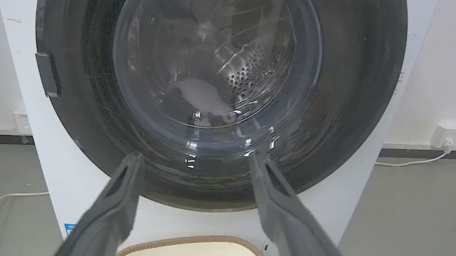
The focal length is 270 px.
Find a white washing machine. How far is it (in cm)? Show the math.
Position in the image: (220, 56)
Opposite edges: (26, 107), (396, 107)
Size in pixels = 396 − 26 = 370 px
Real size ≈ 60.2 cm
Distance = focal length × real size / size in pixels = 270 × 60.2 / 370 = 43.9 cm
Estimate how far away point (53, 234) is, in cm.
72.0
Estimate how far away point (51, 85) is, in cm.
38.1
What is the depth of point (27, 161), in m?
1.023
